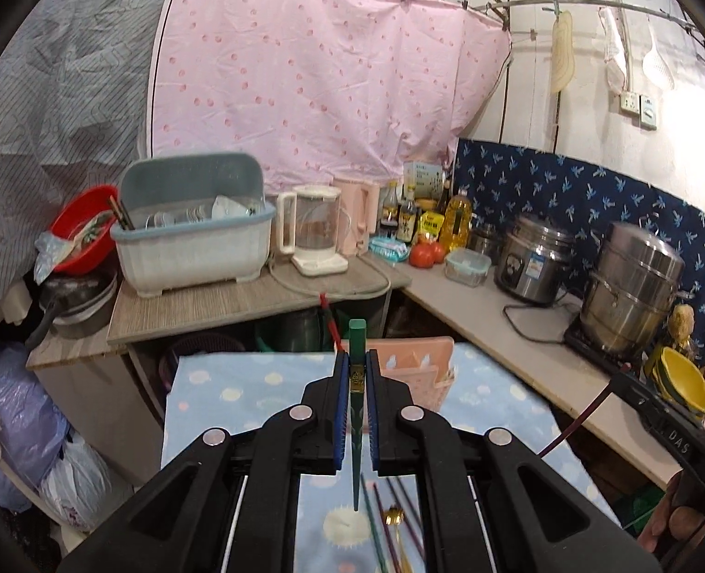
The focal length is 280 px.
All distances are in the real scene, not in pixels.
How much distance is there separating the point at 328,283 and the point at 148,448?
795mm

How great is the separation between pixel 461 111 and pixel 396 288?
902mm

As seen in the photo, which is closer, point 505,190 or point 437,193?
point 505,190

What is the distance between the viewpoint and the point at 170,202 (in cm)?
65.3

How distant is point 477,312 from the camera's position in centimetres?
72.9

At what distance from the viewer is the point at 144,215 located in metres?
0.606

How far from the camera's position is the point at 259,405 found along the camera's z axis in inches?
17.03

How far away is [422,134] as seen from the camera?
1071 millimetres

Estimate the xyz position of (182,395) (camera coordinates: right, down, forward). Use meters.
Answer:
(-0.299, 0.192, 0.407)

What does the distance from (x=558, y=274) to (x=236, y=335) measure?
103.8 cm

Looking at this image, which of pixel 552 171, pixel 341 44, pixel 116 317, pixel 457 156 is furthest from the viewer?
pixel 457 156

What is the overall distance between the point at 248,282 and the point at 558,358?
0.808m

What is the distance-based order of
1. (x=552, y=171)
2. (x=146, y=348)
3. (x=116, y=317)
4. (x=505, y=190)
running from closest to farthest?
(x=116, y=317) → (x=146, y=348) → (x=552, y=171) → (x=505, y=190)

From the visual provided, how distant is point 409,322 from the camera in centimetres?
100.0

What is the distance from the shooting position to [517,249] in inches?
30.43

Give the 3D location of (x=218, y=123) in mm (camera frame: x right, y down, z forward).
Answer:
(-387, -469, 655)

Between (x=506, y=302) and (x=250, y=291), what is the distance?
74.8cm

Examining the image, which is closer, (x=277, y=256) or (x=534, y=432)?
(x=534, y=432)

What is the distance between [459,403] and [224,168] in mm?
783

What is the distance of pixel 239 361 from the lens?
51.9 centimetres

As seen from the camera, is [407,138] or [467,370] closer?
[467,370]

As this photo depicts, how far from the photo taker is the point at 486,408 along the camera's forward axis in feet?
1.522

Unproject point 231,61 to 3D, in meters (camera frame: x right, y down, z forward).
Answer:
(-0.348, -0.639, 0.566)
